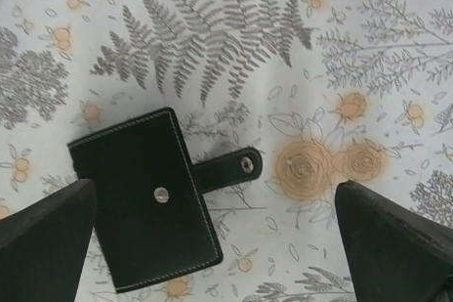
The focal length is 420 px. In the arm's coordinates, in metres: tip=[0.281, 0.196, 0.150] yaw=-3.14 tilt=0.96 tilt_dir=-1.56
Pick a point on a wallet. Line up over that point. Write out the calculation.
Wallet: at (154, 228)
Spot straight below the gripper: (220, 184)
Gap right in the image ≈ -0.042 m
Gap up in the image ≈ -0.027 m
Image right, in the arm's axes = (cos(yaw), sin(yaw)) = (cos(-3.14), sin(-3.14)) = (-1.000, -0.002)
Image up, in the arm's axes = (-sin(yaw), cos(yaw)) = (0.002, -1.000)
Move = gap right * image right + gap up * image up = -0.042 * (-1.000, -0.002) + (-0.027) * (0.002, -1.000) = (0.042, 0.027) m
Goal = tip + move = (0.281, 0.196) + (0.042, 0.027) = (0.323, 0.223) m
Length of the move = sqrt(0.042^2 + 0.027^2) = 0.050 m
Lined up before moving (within 0.02 m)? 0.050 >= 0.02, so no
